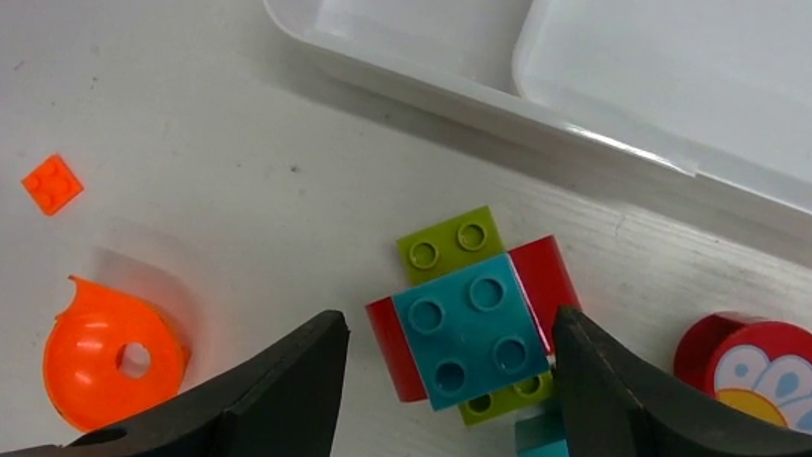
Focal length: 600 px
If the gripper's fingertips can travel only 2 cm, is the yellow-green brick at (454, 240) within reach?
No.
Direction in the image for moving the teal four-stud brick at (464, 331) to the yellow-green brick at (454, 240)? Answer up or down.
Up.
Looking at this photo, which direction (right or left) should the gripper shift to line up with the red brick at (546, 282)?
Right.
